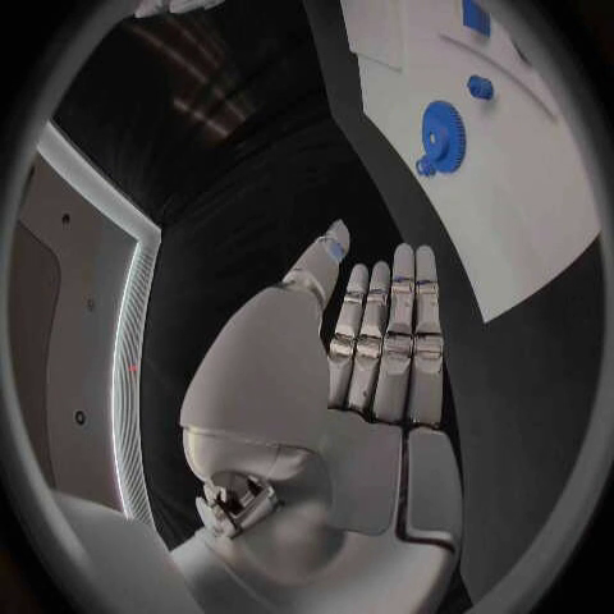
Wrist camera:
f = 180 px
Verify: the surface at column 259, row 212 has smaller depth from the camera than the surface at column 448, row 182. No.
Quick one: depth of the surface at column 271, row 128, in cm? ~107.9 centimeters.
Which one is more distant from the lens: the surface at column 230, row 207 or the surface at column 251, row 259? The surface at column 230, row 207.
